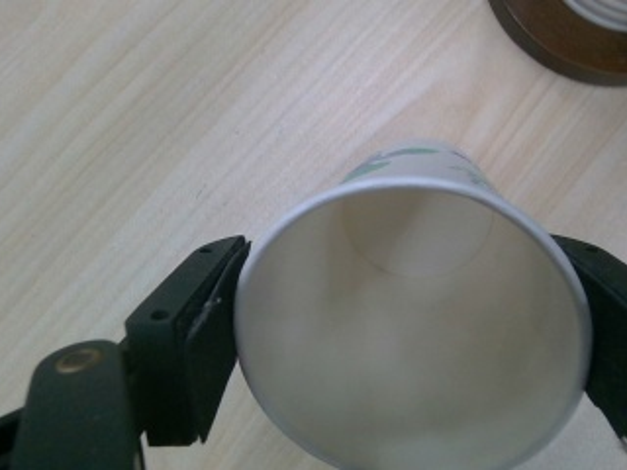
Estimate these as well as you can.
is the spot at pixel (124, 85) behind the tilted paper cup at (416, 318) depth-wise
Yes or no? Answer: yes
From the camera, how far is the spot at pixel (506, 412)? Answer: around 3.2 inches
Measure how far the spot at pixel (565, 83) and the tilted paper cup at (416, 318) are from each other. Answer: around 4.8 inches
